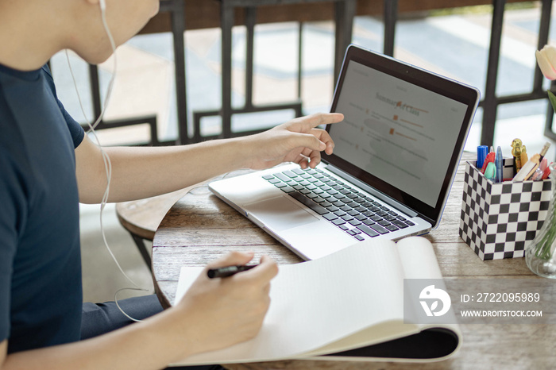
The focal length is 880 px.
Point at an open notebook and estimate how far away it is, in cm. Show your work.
Position in the image: (345, 308)
Opposite edges: (180, 363), (452, 313)
Apparent span = √((452 − 180)² + (363 − 313)²) = 277 px
True span ≈ 28.9 cm
Depth = focal length × true span / apparent span = 880 × 28.9 / 277 = 91.8 cm
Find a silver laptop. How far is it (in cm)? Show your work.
Position in the image: (366, 162)
Opposite edges: (271, 233), (473, 88)
Apparent span = √((473 − 271)² + (233 − 88)²) = 249 px
True span ≈ 32.7 cm
Depth = focal length × true span / apparent span = 880 × 32.7 / 249 = 115.6 cm
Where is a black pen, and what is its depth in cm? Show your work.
Position in the image: (228, 271)
Opposite edges: (206, 274), (257, 265)
Apparent span = √((257 − 206)² + (274 − 265)²) = 52 px
True span ≈ 5.4 cm
Depth = focal length × true span / apparent span = 880 × 5.4 / 52 = 91.4 cm
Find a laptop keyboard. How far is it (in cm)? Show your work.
Position in the image: (338, 203)
Opposite edges: (265, 175), (410, 225)
Apparent span = √((410 − 265)² + (225 − 175)²) = 153 px
True span ≈ 20.2 cm
Depth = focal length × true span / apparent span = 880 × 20.2 / 153 = 116.2 cm
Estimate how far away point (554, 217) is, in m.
0.997
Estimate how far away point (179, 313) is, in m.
0.901
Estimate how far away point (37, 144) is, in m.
0.922
